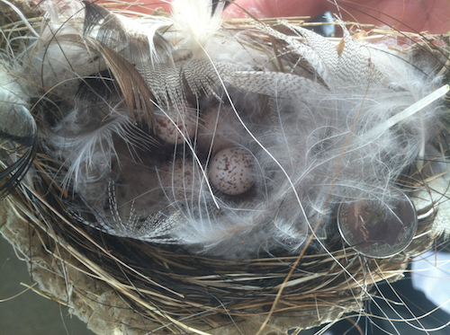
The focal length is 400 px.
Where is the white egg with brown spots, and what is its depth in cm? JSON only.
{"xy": [232, 171], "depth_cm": 12.2}
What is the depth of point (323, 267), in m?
0.126
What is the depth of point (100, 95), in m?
0.116
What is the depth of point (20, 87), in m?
0.114
